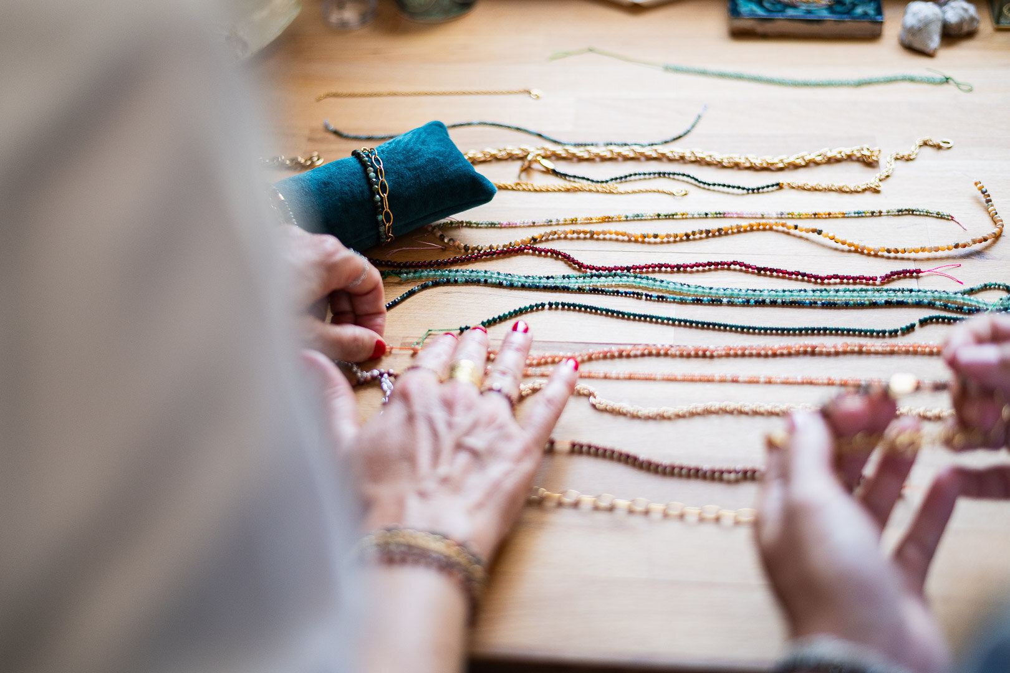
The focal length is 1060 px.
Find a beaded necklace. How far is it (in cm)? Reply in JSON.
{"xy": [672, 265], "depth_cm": 70.6}
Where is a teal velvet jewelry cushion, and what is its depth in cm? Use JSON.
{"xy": [407, 177], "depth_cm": 70.7}
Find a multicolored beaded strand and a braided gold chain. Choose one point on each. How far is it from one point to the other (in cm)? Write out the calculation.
Multicolored beaded strand: at (735, 231), depth ≈ 72.5 cm
Braided gold chain: at (719, 159), depth ≈ 77.1 cm
Offset in the image plane ≈ 5.8 cm
Depth offset = 77.1 - 72.5 = 4.6 cm
Total distance = √(offset in the image plane² + depth offset²) = √(5.8² + 4.6²) = 7.4 cm
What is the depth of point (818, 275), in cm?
68.9
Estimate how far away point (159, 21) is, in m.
0.398
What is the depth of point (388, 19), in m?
0.930
